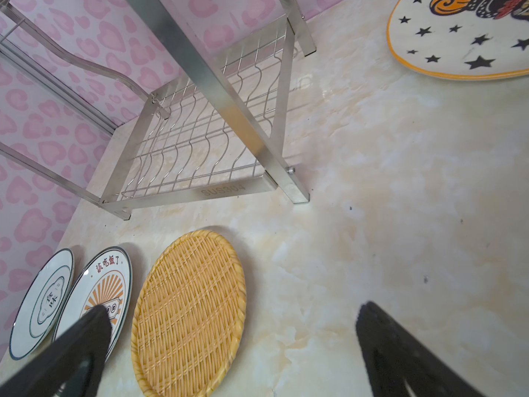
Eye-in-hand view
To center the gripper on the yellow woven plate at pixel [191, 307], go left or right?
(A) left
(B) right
A
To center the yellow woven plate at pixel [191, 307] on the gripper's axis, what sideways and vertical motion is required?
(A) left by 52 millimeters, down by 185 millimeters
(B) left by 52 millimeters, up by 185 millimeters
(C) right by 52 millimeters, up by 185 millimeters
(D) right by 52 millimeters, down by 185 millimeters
A
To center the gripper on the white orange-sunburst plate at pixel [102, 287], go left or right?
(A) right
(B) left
B
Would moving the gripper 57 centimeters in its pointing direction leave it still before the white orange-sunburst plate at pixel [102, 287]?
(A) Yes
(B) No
B
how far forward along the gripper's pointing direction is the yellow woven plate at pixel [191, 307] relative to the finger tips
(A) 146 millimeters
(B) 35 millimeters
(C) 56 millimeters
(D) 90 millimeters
A
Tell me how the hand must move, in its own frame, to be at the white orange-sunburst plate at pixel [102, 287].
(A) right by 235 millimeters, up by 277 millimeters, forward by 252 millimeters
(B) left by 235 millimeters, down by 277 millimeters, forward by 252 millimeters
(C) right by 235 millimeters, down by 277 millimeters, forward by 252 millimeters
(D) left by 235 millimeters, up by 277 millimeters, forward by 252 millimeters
B
